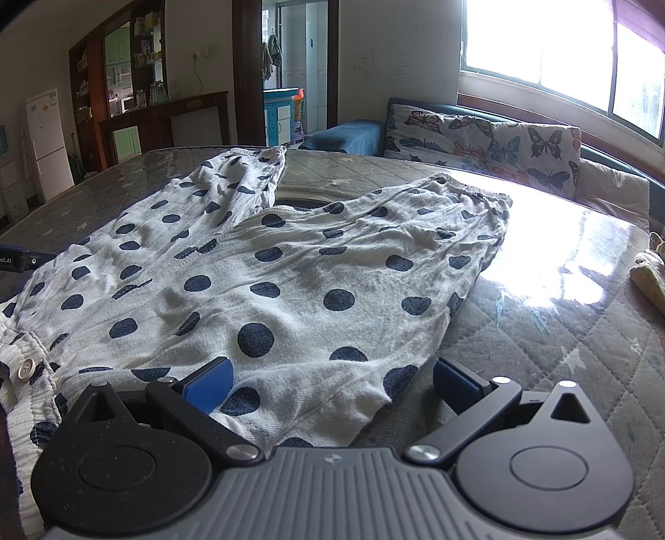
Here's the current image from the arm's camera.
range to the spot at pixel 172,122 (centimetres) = 222
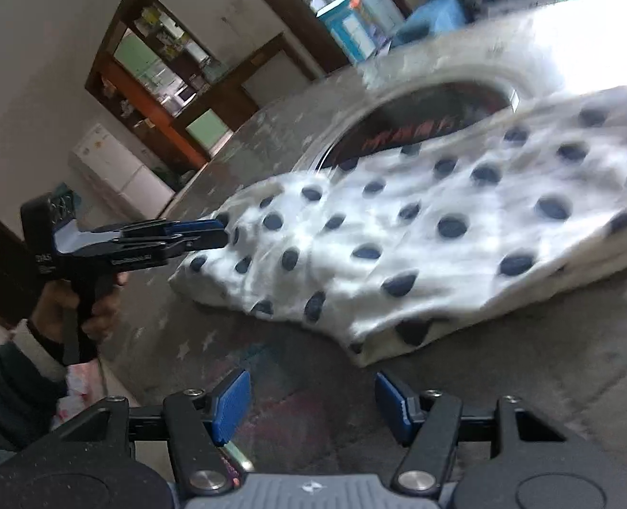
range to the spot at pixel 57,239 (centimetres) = 26
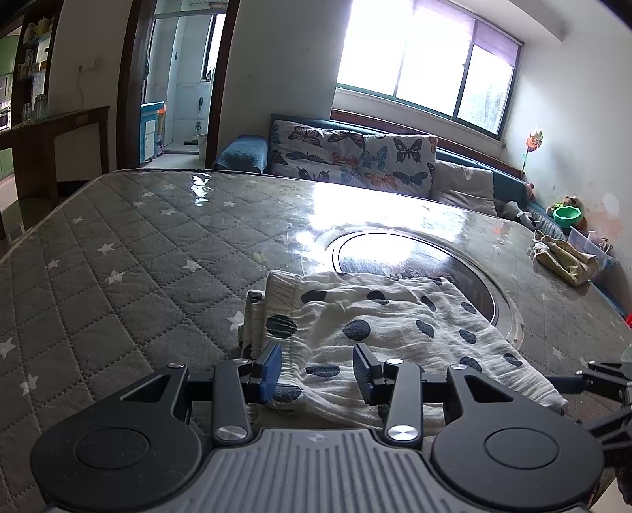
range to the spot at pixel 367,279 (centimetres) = 27
